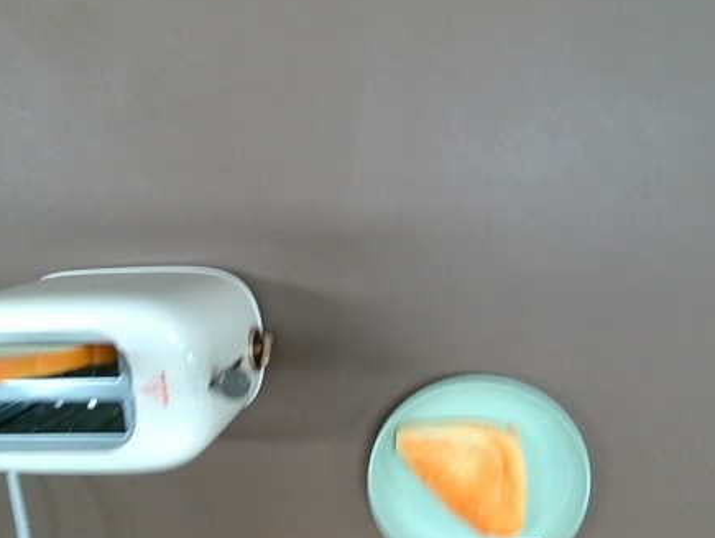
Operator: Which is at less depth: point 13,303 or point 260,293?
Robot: point 13,303
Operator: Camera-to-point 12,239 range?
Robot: around 60.6 cm
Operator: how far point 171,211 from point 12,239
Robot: around 16.1 cm
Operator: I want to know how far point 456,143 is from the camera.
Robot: around 55.2 cm
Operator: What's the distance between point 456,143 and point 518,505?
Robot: around 32.8 cm
